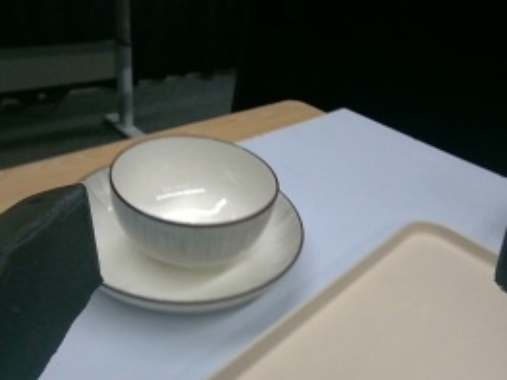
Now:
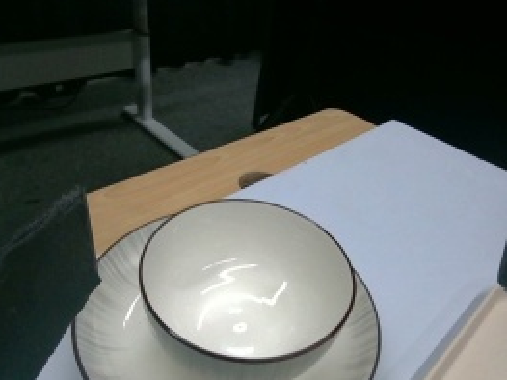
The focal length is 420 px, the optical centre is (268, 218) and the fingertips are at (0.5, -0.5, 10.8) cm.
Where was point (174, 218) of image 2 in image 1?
[136, 146]
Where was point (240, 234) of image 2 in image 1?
[191, 163]
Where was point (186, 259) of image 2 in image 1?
[147, 180]
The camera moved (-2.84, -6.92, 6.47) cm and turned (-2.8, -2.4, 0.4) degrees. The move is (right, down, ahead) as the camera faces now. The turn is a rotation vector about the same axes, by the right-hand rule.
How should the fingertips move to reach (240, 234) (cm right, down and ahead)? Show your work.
Same point in image 1: (191, 163)
Lens distortion: small
Corrected for the turn = (191, 163) rotated by (2.8, 2.4, -0.4) degrees = (208, 143)
Disparity in y = 143 - 234 = -91 px
Pixels from centre = 143 - 218 = -75 px
Depth = (focal length * move down - pixels from centre * move ahead) / disparity = (420 * (-6.92) - (-75) * 6.47) / (-91) = (-2906.4 - (-485.25)) / (-91) = -2421.15 / (-91) = 26.6 cm
Right of the camera = (x - centre x) * depth / focal length = (240 - 268) * 26.6 / 420 = -1.8 cm
Down from the camera = (y - centre y) * depth / focal length = (234 - 218) * 26.6 / 420 = 1.0 cm
Offset = (right, down, depth) - fingertips = (-1.8, 1.0, 26.6) - (0.5, -0.5, 10.8) = (-2.3, 1.5, 15.8) cm
Between the fingers? no
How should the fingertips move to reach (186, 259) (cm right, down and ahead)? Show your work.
Same point in image 1: (147, 180)
Lens distortion: small
Corrected for the turn = (147, 180) rotated by (2.8, 2.4, -0.4) degrees = (165, 161)
Disparity in y = 161 - 259 = -98 px
Pixels from centre = 161 - 218 = -57 px
Depth = (focal length * move down - pixels from centre * move ahead) / disparity = (420 * (-6.92) - (-57) * 6.47) / (-98) = (-2906.4 - (-368.79)) / (-98) = -2537.61 / (-98) = 25.9 cm
Right of the camera = (x - centre x) * depth / focal length = (186 - 268) * 25.9 / 420 = -5.1 cm
Down from the camera = (y - centre y) * depth / focal length = (259 - 218) * 25.9 / 420 = 2.5 cm
Offset = (right, down, depth) - fingertips = (-5.1, 2.5, 25.9) - (0.5, -0.5, 10.8) = (-5.6, 3.0, 15.1) cm
Between the fingers? no
